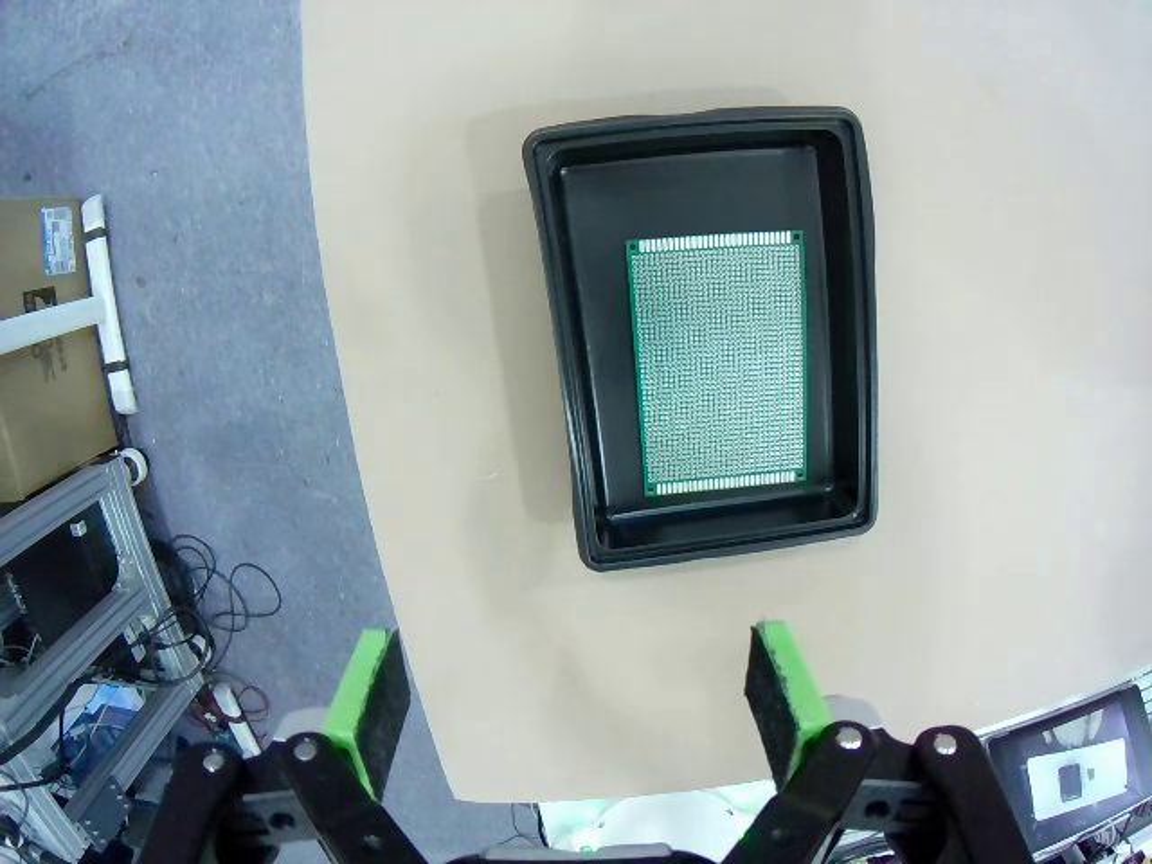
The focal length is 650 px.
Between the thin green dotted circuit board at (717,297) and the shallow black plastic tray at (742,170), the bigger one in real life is the shallow black plastic tray.
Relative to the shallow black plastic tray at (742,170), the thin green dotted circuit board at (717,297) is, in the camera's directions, 1 cm left, 5 cm down and 2 cm forward.
